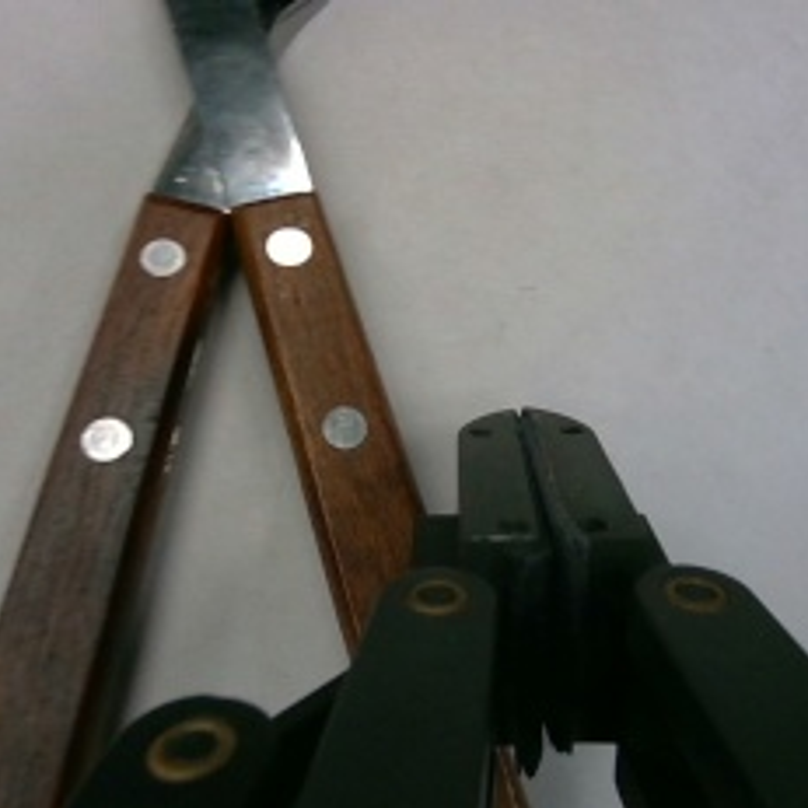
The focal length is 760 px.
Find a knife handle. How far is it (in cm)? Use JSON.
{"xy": [29, 725], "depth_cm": 8.8}
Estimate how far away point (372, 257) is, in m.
0.12
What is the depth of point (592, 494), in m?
0.08
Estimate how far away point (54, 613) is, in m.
0.09
